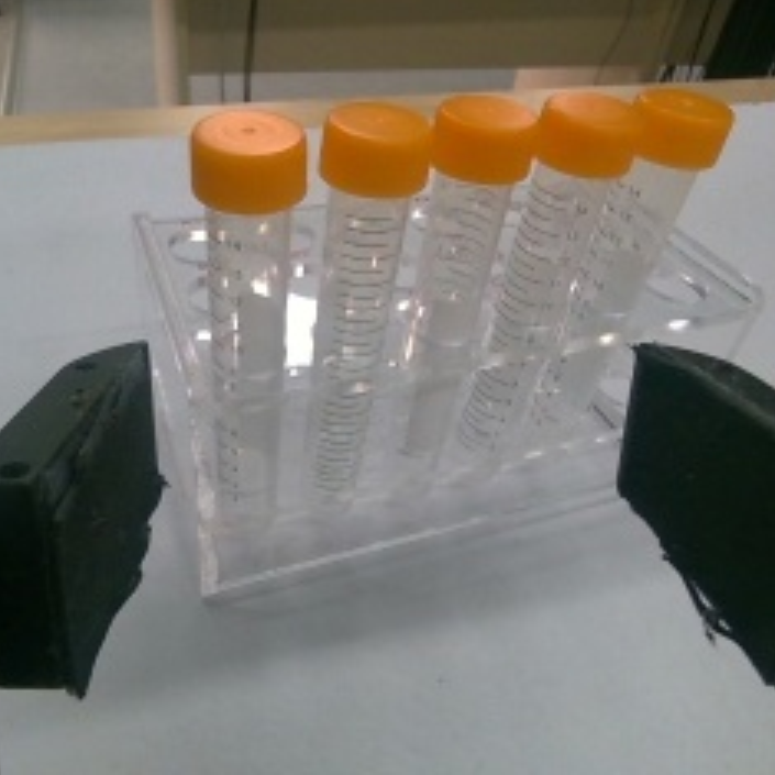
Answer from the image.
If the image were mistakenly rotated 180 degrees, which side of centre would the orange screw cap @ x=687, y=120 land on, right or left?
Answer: left
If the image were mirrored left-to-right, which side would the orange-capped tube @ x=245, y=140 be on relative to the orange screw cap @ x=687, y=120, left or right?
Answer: right
